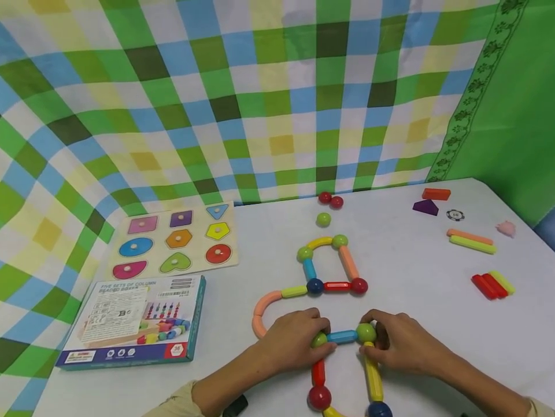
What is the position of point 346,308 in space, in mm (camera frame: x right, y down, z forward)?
(132, 210, 507)

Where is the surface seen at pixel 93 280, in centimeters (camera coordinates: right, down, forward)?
(-39.9, 17.3, 60.8)

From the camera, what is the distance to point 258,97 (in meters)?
0.529

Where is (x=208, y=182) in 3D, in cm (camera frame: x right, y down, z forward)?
(-17.2, -7.3, 69.4)

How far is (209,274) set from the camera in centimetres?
60.0

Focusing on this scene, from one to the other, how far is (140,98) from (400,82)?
487mm

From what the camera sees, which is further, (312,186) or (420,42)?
(312,186)

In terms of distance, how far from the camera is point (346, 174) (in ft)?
2.284

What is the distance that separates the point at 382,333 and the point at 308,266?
188 mm

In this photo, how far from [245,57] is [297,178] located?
0.321m

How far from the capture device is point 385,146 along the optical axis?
62.5cm

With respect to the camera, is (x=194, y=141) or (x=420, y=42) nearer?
(x=420, y=42)

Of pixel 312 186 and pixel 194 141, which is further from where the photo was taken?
pixel 312 186

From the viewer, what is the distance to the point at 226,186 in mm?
718

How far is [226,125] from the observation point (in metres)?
0.583

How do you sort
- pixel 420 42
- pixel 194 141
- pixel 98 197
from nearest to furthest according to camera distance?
pixel 420 42, pixel 194 141, pixel 98 197

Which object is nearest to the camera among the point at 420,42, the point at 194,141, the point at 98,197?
the point at 420,42

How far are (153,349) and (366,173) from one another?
616 mm

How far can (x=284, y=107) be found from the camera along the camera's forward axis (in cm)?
54.2

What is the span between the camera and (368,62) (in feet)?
1.531

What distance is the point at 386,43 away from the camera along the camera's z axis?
1.472 feet

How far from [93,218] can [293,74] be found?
1.883 ft

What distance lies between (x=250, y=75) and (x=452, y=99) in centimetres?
41.9
